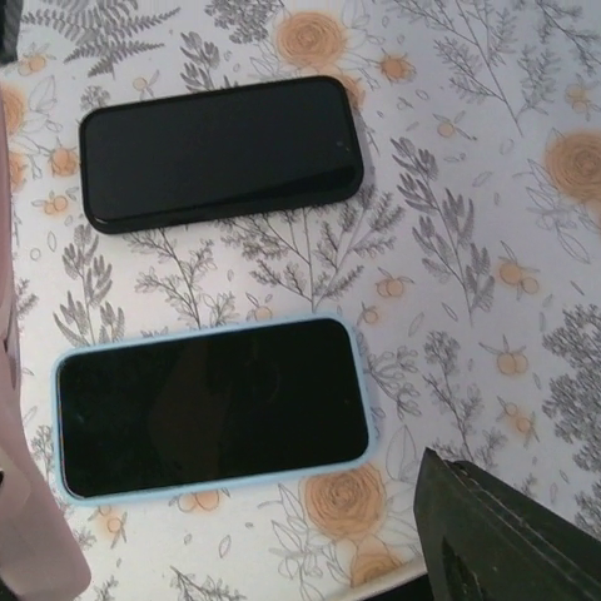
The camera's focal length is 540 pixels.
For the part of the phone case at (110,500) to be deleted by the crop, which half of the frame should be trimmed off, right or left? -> left
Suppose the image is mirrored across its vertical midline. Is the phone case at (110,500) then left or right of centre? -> right
